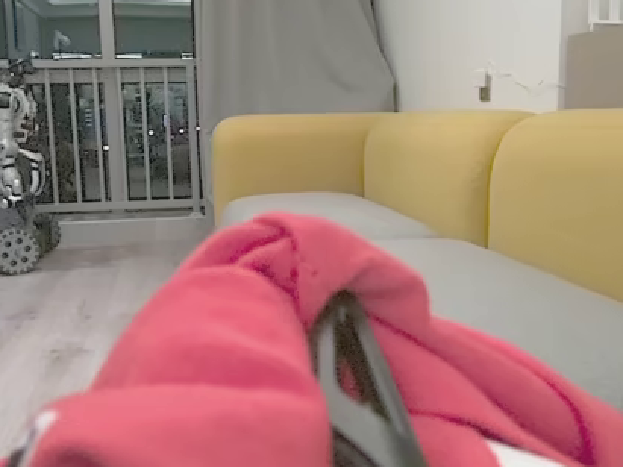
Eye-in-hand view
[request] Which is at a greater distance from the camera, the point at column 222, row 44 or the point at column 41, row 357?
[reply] point at column 222, row 44
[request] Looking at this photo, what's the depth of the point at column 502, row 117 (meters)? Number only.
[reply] 2.09
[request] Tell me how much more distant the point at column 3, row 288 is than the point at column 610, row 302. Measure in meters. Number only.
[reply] 1.79
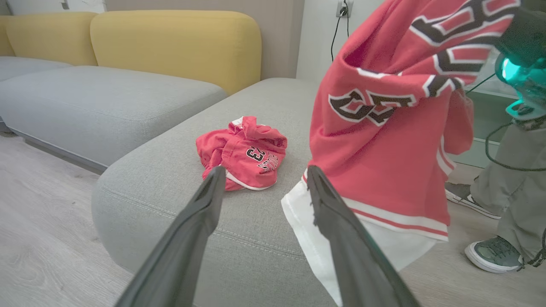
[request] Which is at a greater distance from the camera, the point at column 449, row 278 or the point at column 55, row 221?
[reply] point at column 55, row 221
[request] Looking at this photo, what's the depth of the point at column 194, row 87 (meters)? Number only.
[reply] 0.99
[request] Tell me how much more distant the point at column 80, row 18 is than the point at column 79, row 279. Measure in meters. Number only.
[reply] 0.82
